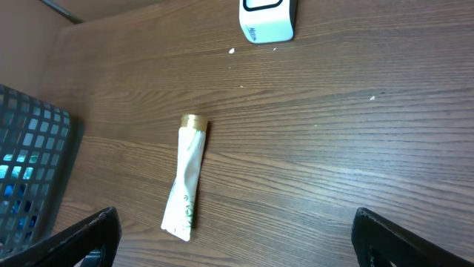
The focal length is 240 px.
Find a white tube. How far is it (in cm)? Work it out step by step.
Location: (176, 222)
Edge pixels: (175, 235), (193, 115)
Size in pixels = sqrt((193 - 175)^2 + (235 - 115)^2) = 121 px
Real size ≈ 20.9 cm
Depth = focal length * real size / size in pixels = 240 * 20.9 / 121 = 41.5 cm
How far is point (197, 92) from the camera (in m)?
0.496
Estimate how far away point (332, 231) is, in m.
0.324
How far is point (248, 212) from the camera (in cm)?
38.4
